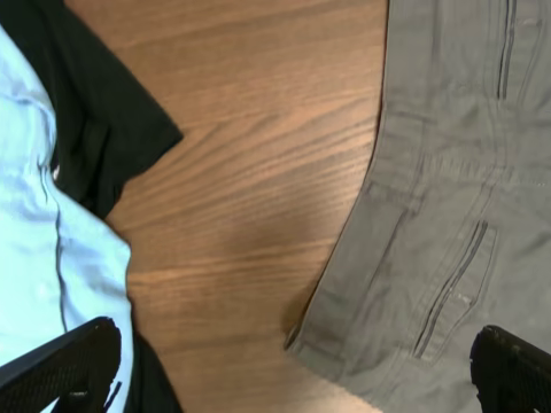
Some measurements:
the welt pocket seen at (456, 299) how wide
A. 3.2 centimetres
B. 1.0 centimetres
C. 1.8 centimetres
D. 0.5 centimetres
-> A
